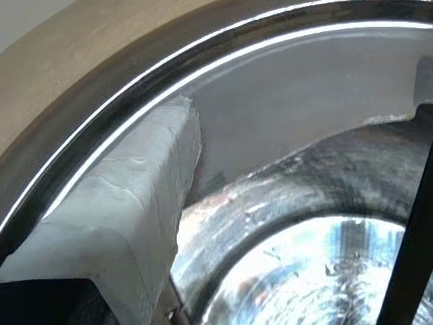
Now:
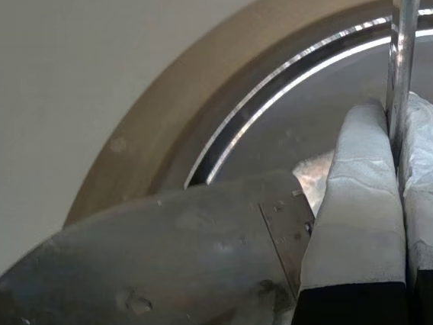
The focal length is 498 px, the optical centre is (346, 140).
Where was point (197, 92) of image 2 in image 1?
[11, 108]
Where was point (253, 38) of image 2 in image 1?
[97, 30]
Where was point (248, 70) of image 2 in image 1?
[88, 74]
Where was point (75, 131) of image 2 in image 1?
out of view
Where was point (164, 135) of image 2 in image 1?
out of view
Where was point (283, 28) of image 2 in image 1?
[140, 16]
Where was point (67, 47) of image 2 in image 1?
out of view
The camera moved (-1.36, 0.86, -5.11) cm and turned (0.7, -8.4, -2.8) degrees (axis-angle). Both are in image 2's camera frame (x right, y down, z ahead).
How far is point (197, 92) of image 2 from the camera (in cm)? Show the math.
Same point in image 1: (11, 108)
Lens distortion: small
Corrected for the turn = (11, 108) rotated by (-0.7, 8.4, 2.8) degrees = (110, 103)
Shift in x = 110 - 197 = -87 px
Pixels from centre = 110 - 346 = -236 px
Depth = (focal length · move right - pixels from centre · move ahead) / shift = (498 · (-1.36) - (-236) · (-5.11)) / (-87) = (-677.28 - 1205.96) / (-87) = -1883.24 / (-87) = 21.6 cm
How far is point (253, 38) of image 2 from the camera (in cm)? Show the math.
Same point in image 1: (97, 30)
Lens distortion: small
Corrected for the turn = (97, 30) rotated by (-0.7, 8.4, 2.8) degrees = (188, 33)
Shift in x = 188 - 253 = -65 px
Pixels from centre = 188 - 346 = -158 px
Depth = (focal length · move right - pixels from centre · move ahead) / shift = (498 · (-1.36) - (-158) · (-5.11)) / (-65) = (-677.28 - 807.38) / (-65) = -1484.66 / (-65) = 22.8 cm
